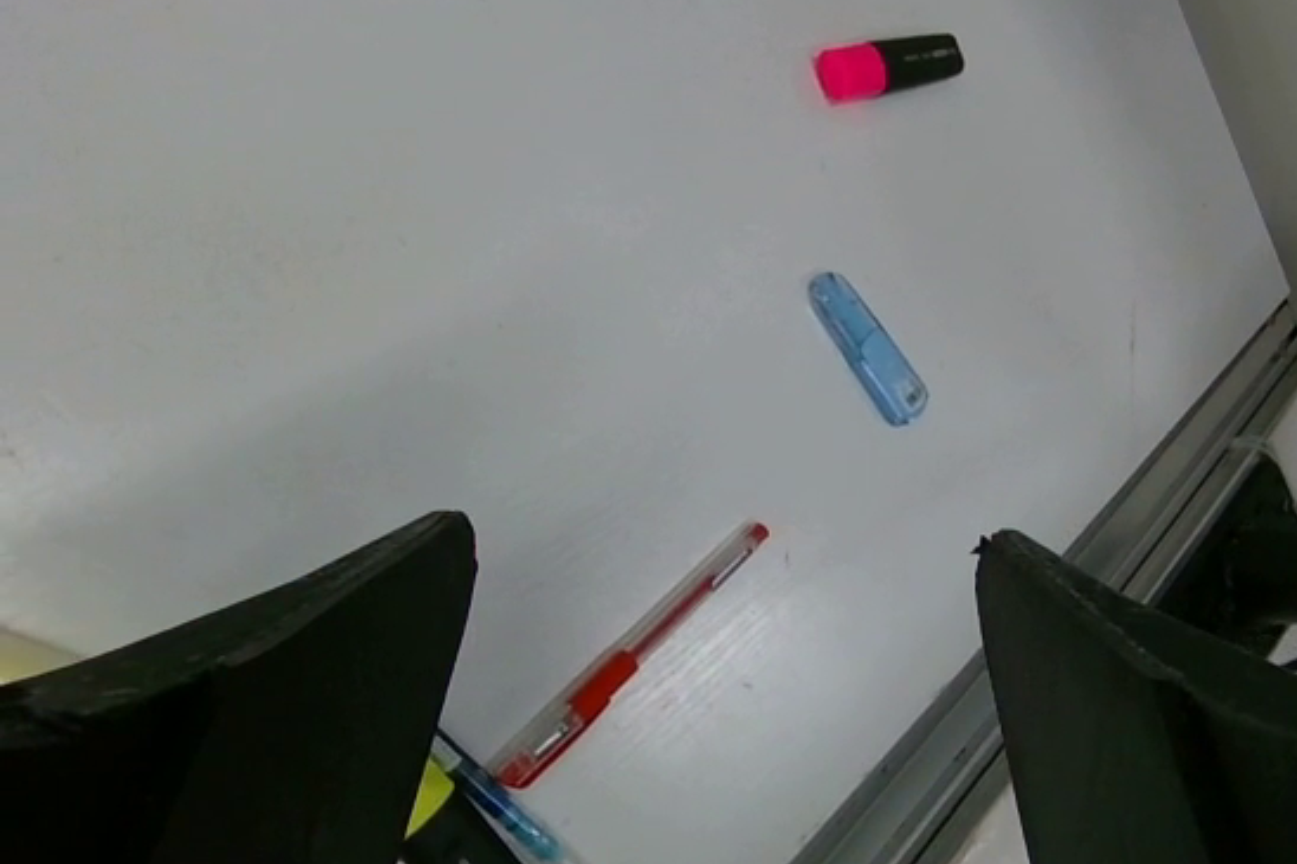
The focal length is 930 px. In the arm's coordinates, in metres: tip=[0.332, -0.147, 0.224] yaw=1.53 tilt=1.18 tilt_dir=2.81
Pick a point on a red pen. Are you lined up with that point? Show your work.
Red pen: pixel (585, 697)
Where the gripper would land if it went straight down: (389, 587)
Error right in the picture ~ 0.075 m
Error up in the picture ~ -0.038 m
Picture right, in the arm's axes = (cos(yaw), sin(yaw)) = (cos(1.53), sin(1.53)) = (0.041, 0.999)
Picture up, in the arm's axes = (-sin(yaw), cos(yaw)) = (-0.999, 0.041)
Move = error right * picture right + error up * picture up = 0.075 * (0.041, 0.999) + (-0.038) * (-0.999, 0.041) = (0.041, 0.073) m
Target = tip + move = (0.332, -0.147) + (0.041, 0.073) = (0.373, -0.074) m
Length of the move = sqrt(0.041**2 + 0.073**2) = 0.084 m
Lined up (within 0.02 m)? 0.084 >= 0.02, so no
